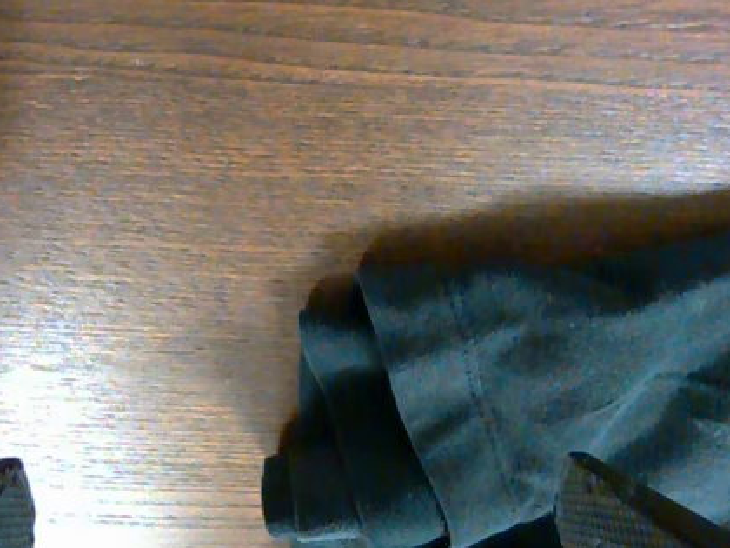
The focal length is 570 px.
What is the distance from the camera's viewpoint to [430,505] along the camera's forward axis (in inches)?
5.94

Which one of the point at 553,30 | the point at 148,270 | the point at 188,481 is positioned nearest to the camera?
the point at 553,30

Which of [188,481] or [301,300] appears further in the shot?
[188,481]

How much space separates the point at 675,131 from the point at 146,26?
0.130 m

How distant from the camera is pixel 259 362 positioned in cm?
17.2

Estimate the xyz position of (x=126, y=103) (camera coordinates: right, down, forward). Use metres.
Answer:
(-0.059, -0.042, 0.135)

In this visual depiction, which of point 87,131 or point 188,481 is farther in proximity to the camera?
point 188,481

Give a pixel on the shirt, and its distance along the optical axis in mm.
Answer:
(471,409), 157 mm

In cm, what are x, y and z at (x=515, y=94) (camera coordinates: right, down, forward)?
(3.5, -4.3, 14.1)

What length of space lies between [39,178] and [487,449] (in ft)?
0.465

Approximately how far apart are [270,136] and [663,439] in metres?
0.144

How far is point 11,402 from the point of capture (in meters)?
0.174

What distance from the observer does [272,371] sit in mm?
174

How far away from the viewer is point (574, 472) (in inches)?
3.72

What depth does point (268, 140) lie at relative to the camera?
141mm

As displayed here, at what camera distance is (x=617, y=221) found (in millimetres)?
157

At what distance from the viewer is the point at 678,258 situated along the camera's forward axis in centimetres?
15.7

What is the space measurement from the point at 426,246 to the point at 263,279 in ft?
0.152
